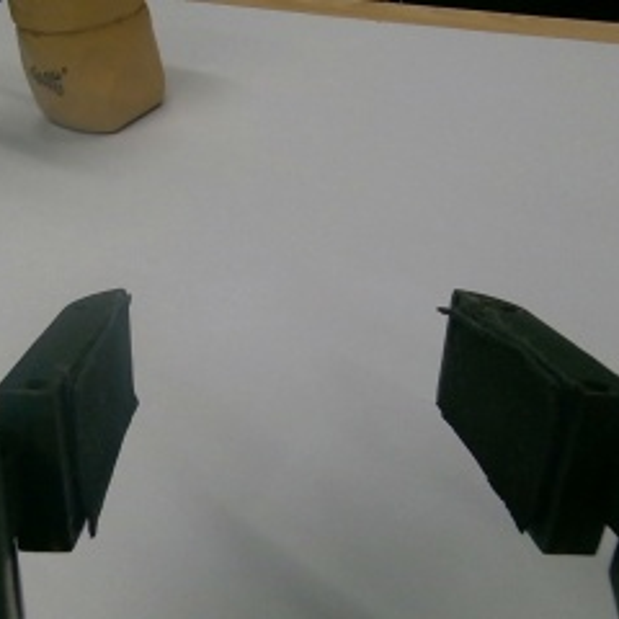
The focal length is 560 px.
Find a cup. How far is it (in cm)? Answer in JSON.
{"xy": [86, 65], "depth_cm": 30.0}
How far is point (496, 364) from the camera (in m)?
0.08
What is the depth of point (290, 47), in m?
0.38
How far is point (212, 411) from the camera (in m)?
0.18
